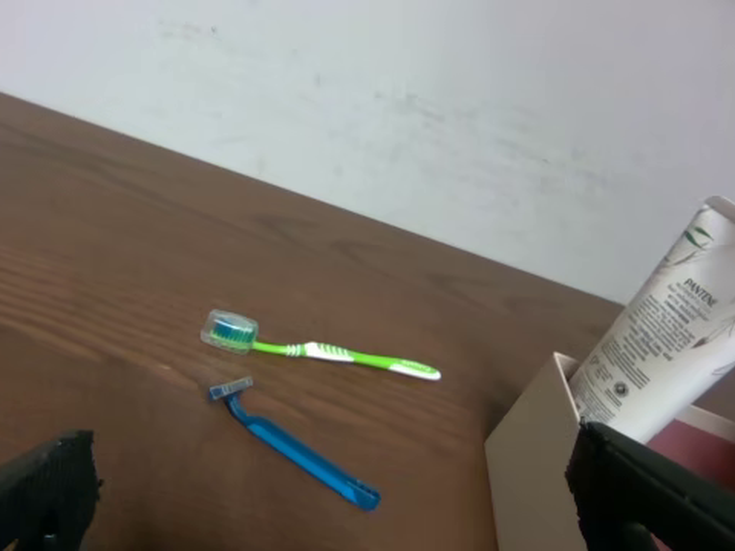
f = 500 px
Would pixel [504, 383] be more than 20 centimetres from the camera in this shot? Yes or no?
yes

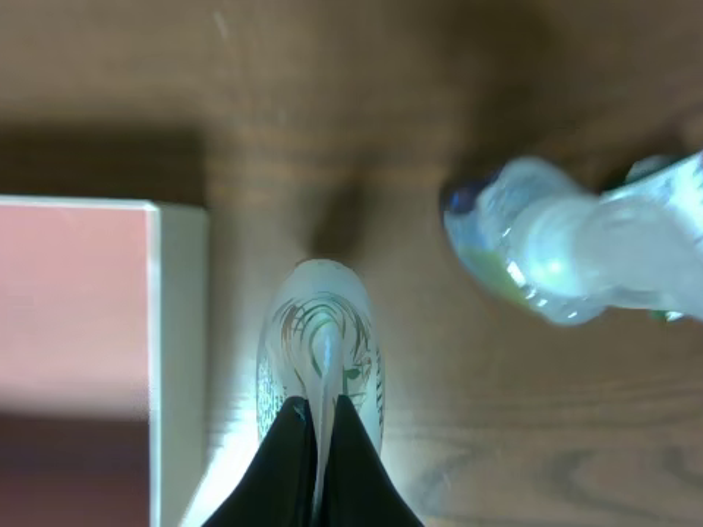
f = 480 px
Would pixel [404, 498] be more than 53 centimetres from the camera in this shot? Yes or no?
no

